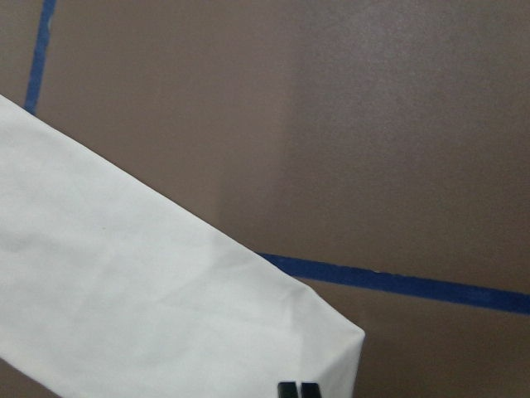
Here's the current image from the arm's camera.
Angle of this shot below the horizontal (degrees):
78
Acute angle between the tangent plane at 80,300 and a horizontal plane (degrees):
1
